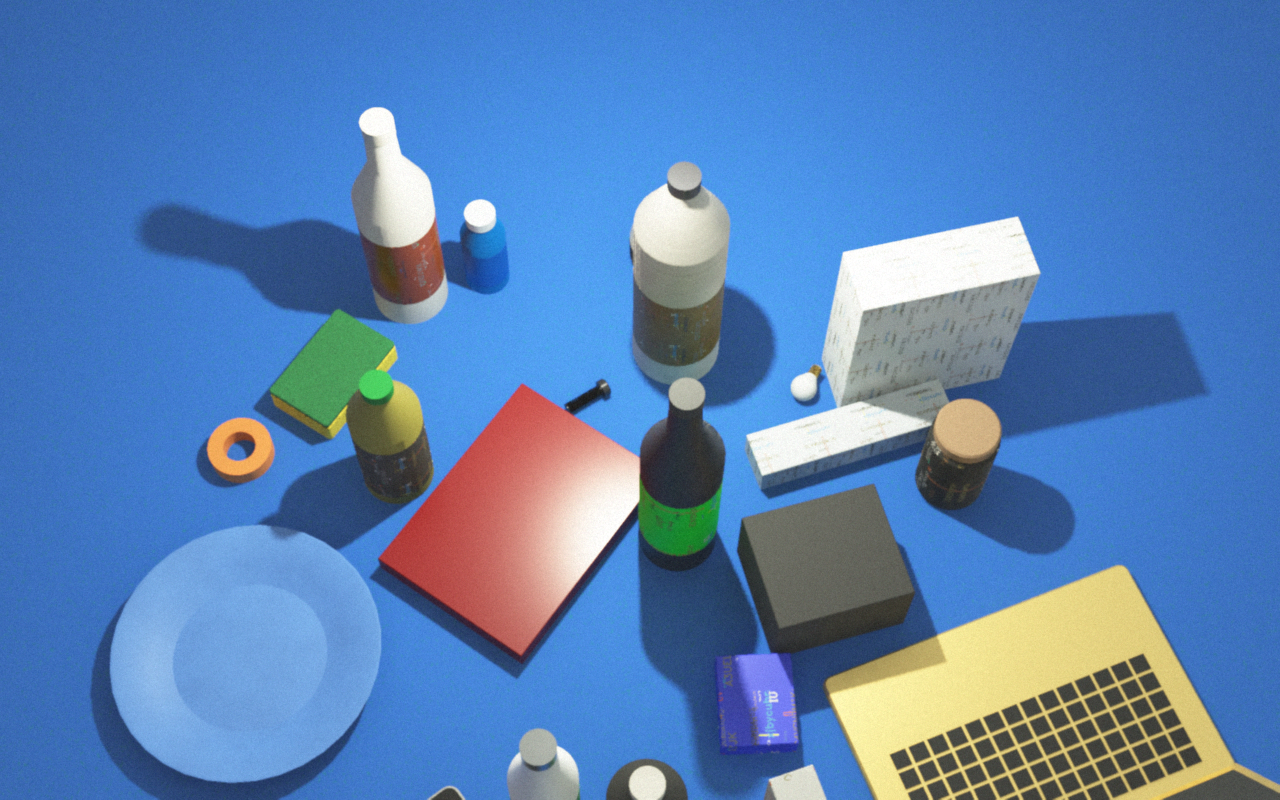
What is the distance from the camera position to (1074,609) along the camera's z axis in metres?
1.730

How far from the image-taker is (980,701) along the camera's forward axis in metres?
1.688

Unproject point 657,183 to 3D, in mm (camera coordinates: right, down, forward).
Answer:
(19, -232, 1959)

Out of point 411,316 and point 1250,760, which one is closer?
point 1250,760

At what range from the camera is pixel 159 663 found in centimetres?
170.3

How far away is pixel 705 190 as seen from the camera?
1.630 m

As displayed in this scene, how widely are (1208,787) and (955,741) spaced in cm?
22.6

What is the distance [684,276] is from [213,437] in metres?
0.503

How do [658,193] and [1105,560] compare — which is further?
[1105,560]

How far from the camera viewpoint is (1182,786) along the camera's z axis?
1.652m

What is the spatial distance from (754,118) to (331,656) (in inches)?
29.37

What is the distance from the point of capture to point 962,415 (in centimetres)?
170.0

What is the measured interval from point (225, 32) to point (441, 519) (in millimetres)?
662

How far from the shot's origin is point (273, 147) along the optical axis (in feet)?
6.482

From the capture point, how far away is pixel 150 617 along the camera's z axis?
1715 millimetres

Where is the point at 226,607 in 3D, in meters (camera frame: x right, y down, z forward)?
(-0.393, 0.197, 1.732)

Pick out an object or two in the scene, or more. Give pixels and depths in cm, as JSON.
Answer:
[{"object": "bottle", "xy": [680, 482], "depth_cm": 158.4}]
